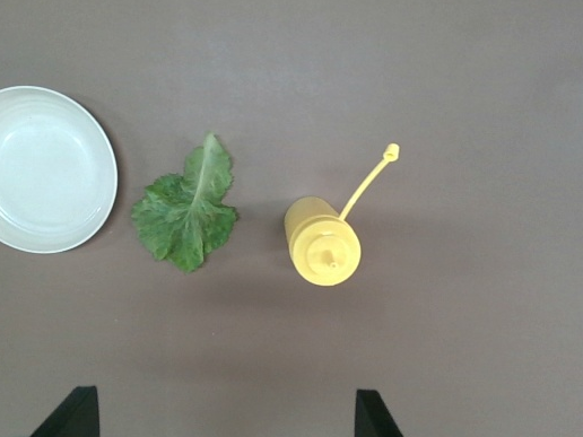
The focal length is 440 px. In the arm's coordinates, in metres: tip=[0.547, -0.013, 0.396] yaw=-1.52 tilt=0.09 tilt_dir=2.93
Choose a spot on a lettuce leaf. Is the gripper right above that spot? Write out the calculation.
Lettuce leaf: at (186, 208)
Where the gripper would land: (255, 225)
Gap right in the picture ~ -0.084 m
Gap up in the picture ~ 0.025 m
Picture right, in the arm's axes = (cos(yaw), sin(yaw)) = (cos(-1.52), sin(-1.52)) = (0.051, -0.999)
Picture up, in the arm's axes = (-sin(yaw), cos(yaw)) = (0.999, 0.051)
Move = gap right * picture right + gap up * picture up = -0.084 * (0.051, -0.999) + 0.025 * (0.999, 0.051) = (0.021, 0.085) m
Goal = tip + move = (0.547, -0.013) + (0.021, 0.085) = (0.568, 0.072) m
Distance to move = sqrt(0.021**2 + 0.085**2) = 0.088 m
Lined up (within 0.02 m)? 0.088 >= 0.02, so no
